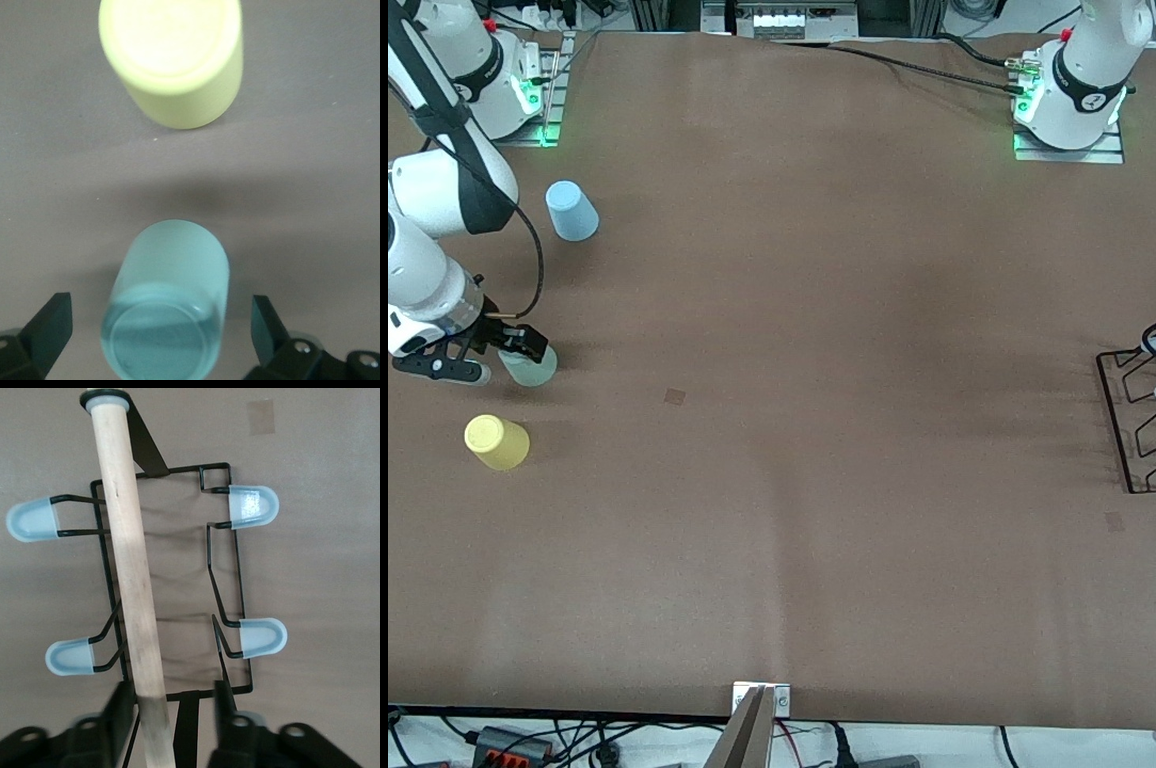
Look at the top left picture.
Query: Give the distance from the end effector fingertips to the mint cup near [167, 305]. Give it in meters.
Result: 0.034
